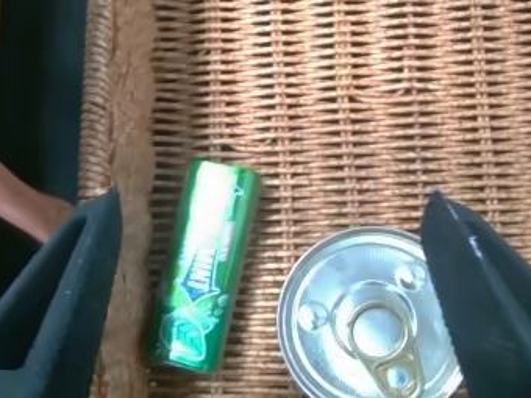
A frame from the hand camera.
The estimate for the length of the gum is 8 centimetres.
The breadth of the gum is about 3 centimetres.
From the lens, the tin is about 17 centimetres away.
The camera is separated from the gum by 20 centimetres.
